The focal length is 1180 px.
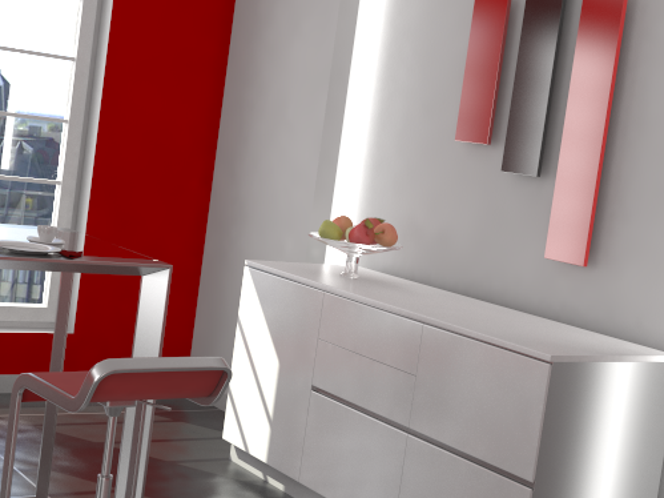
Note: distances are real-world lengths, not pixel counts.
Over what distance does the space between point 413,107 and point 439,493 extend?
194 cm

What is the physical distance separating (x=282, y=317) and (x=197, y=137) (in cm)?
169

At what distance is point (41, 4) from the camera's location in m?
5.69

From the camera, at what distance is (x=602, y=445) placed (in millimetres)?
3797

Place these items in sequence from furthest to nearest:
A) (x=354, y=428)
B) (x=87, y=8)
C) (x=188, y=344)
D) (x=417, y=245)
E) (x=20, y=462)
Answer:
(x=188, y=344) → (x=87, y=8) → (x=417, y=245) → (x=20, y=462) → (x=354, y=428)

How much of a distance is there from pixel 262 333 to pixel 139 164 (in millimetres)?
1508

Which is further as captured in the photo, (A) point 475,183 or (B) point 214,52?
(B) point 214,52

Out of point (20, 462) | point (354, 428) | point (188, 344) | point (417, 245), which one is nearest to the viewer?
point (354, 428)

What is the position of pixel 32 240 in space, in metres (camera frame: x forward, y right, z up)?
(3.58, -0.91, 0.03)

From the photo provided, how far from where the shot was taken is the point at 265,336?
4889 millimetres

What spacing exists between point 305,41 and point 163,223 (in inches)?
49.0

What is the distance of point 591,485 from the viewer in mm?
3798

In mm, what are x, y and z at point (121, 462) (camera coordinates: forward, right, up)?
(3652, -651, -661)

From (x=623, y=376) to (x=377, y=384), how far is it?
902 mm

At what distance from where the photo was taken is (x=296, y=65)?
567 cm

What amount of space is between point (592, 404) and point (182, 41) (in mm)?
3181

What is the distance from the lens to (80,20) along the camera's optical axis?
5.80 m

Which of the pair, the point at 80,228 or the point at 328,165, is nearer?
the point at 328,165

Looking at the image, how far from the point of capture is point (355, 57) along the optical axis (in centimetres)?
563

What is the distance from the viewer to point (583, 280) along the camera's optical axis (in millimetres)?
4409

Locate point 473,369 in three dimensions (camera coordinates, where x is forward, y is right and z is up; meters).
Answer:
(3.87, 0.46, -0.39)

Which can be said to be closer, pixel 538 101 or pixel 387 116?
pixel 538 101

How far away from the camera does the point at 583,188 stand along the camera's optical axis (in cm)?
435
